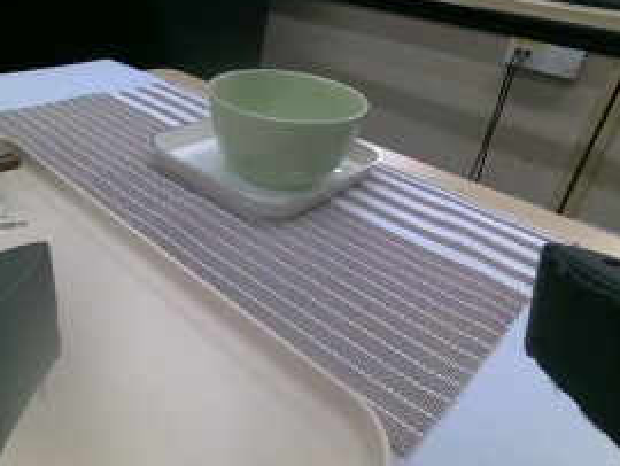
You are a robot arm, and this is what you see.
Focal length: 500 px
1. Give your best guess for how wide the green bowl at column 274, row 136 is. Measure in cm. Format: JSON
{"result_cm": 10.0}
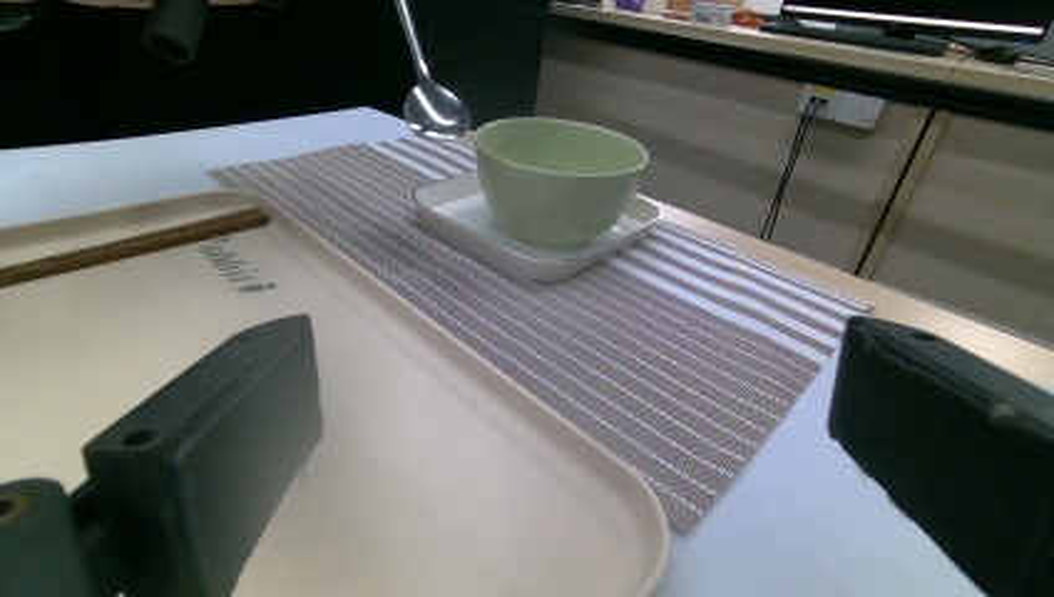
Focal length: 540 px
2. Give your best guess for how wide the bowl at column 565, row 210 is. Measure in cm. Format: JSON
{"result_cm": 10.1}
